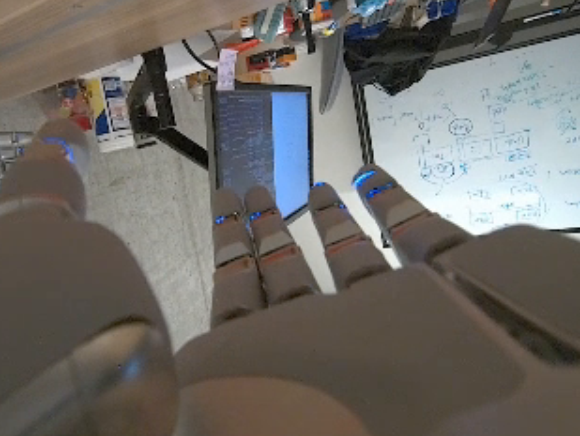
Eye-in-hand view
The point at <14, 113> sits 1.06 m from the camera.
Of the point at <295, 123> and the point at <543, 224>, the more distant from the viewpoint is the point at <543, 224>.
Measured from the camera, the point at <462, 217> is 2.18 m away.
